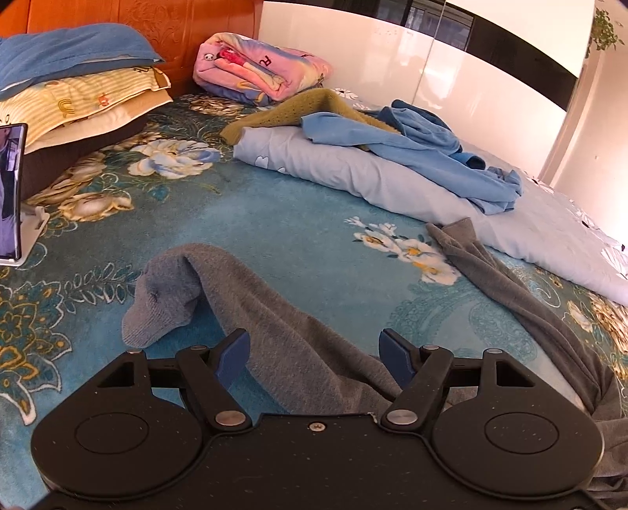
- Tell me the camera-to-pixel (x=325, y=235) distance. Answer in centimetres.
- Maybe 40.3 cm.
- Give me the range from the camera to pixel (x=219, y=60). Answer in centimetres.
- It's 84.3 cm away.
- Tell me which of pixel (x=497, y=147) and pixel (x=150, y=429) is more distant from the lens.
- My answer is pixel (x=497, y=147).
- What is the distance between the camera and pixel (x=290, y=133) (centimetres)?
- Somewhere near 51.3 cm.
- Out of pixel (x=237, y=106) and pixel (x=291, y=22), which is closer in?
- Pixel (x=237, y=106) is closest.
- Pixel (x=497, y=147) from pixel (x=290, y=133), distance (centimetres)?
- They're about 167.9 cm apart.
